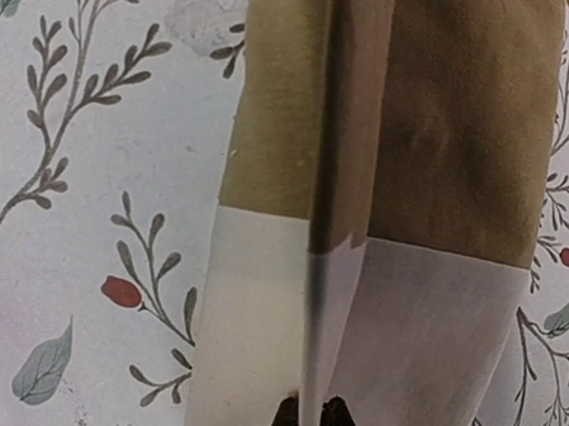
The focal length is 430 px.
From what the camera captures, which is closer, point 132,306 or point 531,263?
point 132,306

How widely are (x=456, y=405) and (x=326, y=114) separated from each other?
100 millimetres

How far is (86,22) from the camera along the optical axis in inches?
3.78

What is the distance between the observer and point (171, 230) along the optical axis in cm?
10.5

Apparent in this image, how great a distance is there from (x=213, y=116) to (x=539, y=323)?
13.0 centimetres

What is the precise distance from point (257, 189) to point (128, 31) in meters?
0.05

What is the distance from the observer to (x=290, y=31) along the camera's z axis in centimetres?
9.9

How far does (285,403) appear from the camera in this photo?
89mm

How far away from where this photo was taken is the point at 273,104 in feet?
0.33

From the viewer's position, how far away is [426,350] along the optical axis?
4.59 inches

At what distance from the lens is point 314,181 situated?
0.10 meters

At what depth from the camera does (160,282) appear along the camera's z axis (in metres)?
0.11

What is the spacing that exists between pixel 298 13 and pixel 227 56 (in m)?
0.02

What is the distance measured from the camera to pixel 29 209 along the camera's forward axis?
9.7cm

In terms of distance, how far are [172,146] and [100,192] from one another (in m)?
0.02

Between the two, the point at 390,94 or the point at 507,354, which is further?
the point at 507,354

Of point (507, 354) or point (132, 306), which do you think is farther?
point (507, 354)

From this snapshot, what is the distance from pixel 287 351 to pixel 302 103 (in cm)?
5.9

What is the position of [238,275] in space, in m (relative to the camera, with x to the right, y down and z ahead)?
(-0.011, 0.015, 0.101)

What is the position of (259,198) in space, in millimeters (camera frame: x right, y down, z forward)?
(-6, -3, 101)

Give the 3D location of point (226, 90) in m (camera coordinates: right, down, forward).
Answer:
(-0.015, -0.031, 0.105)
